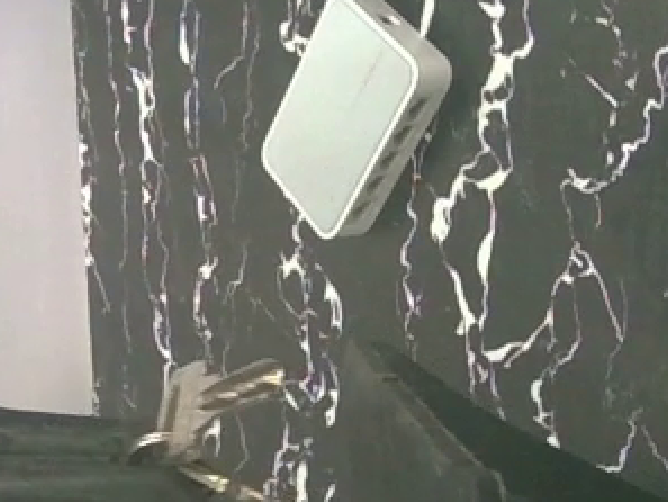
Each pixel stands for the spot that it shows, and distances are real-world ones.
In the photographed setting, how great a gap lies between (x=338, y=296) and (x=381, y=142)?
0.323 feet

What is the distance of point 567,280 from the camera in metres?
0.41

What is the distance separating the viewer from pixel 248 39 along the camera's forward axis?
1.787ft

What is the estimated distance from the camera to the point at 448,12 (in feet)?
1.44

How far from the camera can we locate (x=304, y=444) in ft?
1.80

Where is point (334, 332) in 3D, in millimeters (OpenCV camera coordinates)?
(-2, 42, 518)

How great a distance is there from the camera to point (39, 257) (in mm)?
769

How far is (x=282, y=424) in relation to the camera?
0.56m

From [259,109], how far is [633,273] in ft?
0.77

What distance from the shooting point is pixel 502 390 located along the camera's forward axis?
0.44m

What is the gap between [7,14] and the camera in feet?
2.40

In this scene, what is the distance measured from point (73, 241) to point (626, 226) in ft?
1.54

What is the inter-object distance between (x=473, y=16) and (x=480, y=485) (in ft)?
1.19

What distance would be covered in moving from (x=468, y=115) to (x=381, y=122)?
0.125 ft

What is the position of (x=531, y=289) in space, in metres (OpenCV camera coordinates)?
(0.080, 0.016, 0.423)

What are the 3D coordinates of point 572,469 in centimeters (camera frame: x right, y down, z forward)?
(2.2, 2.1, 9.8)

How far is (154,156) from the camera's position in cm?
63.5

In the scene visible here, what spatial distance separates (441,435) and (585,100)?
1.024 ft
